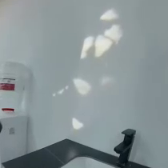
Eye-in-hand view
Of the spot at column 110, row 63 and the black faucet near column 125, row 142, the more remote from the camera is the spot at column 110, row 63.
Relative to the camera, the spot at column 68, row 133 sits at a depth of 77.0cm.
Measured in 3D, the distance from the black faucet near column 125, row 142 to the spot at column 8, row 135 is 86.6cm.
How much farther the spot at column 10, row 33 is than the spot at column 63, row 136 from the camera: 52.4cm.
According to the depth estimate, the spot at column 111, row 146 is 62.6cm from the camera.
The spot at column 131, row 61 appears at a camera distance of 64.0cm.
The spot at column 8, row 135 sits 78.7cm from the camera.
